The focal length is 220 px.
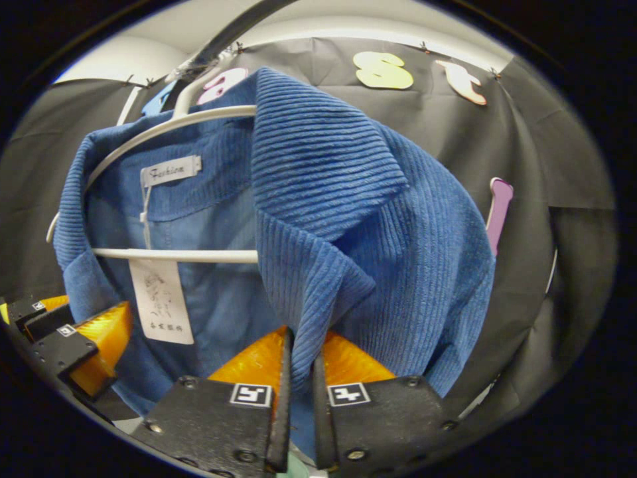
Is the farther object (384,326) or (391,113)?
(391,113)

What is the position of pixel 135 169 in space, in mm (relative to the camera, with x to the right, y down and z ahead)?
(-139, -63, 110)

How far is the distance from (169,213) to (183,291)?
0.216 ft

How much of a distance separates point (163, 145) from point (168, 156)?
0.50 inches

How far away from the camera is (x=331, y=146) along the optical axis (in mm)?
77

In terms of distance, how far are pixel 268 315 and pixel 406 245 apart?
4.13 inches

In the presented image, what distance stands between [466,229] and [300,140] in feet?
0.316

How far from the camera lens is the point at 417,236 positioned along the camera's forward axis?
0.298 ft

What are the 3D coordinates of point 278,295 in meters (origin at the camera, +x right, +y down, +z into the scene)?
(-0.019, 0.031, 0.099)

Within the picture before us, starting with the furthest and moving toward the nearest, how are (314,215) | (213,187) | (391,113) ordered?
(391,113) → (213,187) → (314,215)

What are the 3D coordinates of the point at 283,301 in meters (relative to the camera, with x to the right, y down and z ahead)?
(-0.017, 0.035, 0.100)

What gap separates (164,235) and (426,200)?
163mm

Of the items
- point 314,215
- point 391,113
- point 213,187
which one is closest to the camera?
point 314,215

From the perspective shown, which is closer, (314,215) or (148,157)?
(314,215)

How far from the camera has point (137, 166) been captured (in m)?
0.109

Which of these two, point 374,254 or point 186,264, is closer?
point 374,254

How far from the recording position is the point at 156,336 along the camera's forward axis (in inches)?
4.91

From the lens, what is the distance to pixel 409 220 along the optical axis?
0.091m

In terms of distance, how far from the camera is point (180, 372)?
0.133 m

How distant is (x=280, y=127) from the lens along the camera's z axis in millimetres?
74

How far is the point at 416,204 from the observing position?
9.0cm

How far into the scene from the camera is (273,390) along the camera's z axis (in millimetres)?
58

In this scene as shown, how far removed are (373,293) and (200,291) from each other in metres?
0.120
